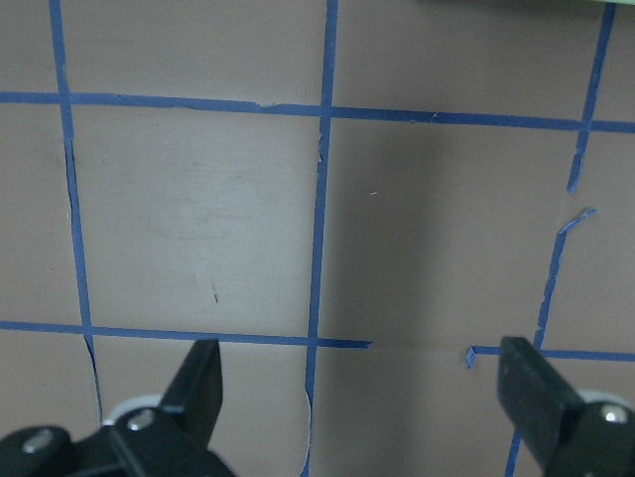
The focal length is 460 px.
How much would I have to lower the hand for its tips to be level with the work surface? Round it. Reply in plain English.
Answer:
I'd estimate 30 cm.
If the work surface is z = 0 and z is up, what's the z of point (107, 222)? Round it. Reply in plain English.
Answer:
Its height is 0 cm.
